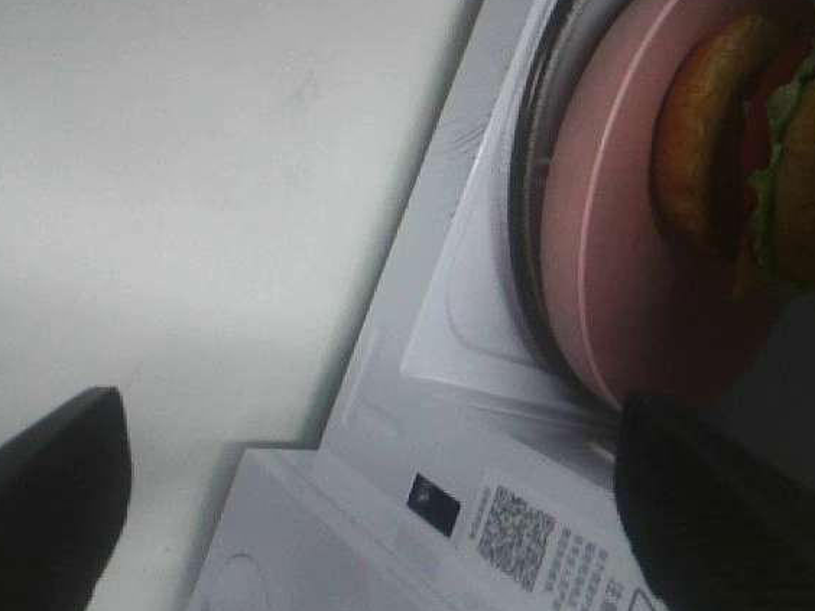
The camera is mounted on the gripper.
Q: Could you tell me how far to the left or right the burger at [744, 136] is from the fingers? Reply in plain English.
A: Laterally, the burger at [744, 136] lies away from the gripper tips by 16.5 cm to the right.
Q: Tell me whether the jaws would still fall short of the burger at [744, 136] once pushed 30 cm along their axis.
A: No.
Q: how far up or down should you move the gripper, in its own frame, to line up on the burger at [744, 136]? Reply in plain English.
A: The TCP, moving up or down in the tool frame to center on the burger at [744, 136], needs to go 0.6 cm up.
